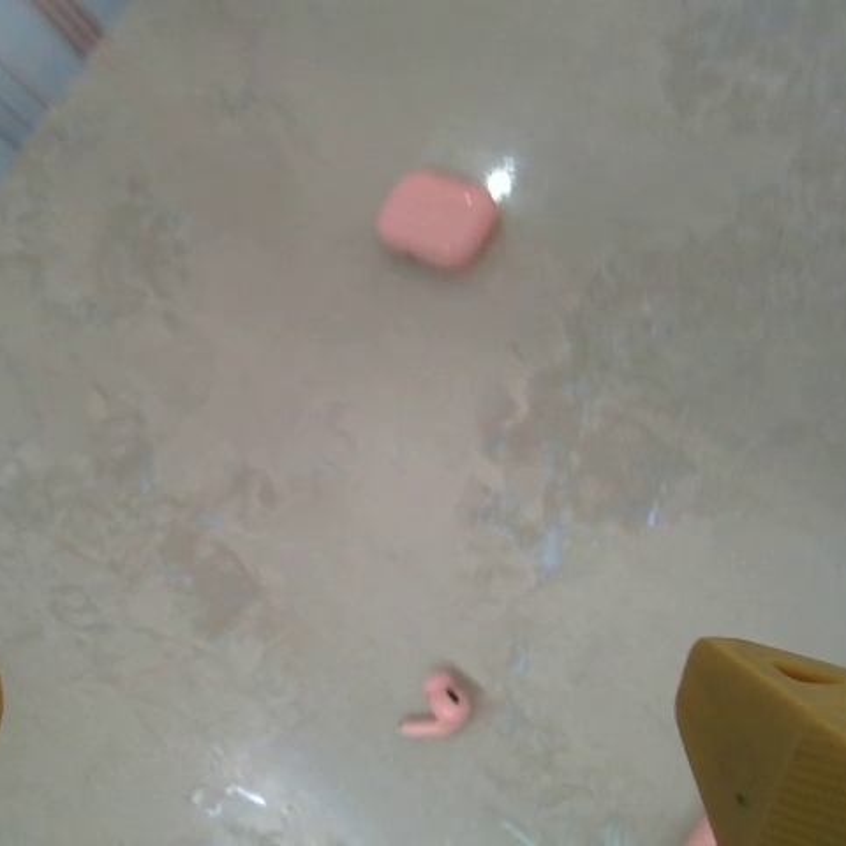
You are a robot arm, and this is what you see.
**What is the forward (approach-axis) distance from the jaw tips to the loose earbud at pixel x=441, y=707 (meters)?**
0.125

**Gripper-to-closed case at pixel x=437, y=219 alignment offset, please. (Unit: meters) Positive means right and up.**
(0.048, 0.006)

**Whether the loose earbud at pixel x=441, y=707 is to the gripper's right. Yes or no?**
Yes.

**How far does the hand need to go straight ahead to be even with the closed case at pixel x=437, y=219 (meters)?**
0.286

